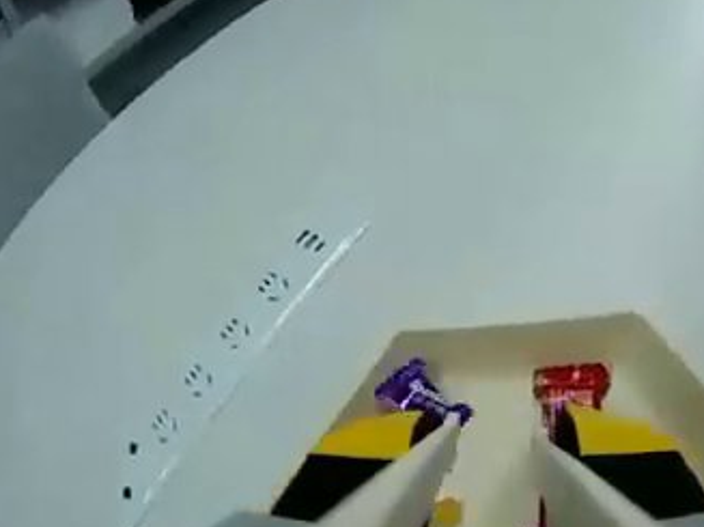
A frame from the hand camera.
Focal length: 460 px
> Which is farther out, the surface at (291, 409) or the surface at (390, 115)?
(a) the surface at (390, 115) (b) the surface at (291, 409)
a
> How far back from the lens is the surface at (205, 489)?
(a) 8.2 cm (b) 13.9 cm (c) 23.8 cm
c
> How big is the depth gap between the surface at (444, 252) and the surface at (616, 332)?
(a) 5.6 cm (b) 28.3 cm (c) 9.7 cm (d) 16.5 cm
c
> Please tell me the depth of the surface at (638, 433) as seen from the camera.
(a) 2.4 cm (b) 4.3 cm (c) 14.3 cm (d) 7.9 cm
d
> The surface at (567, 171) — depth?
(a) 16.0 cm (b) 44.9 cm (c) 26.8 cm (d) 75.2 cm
c
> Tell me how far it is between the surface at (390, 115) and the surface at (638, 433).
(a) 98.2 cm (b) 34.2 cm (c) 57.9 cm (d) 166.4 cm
b
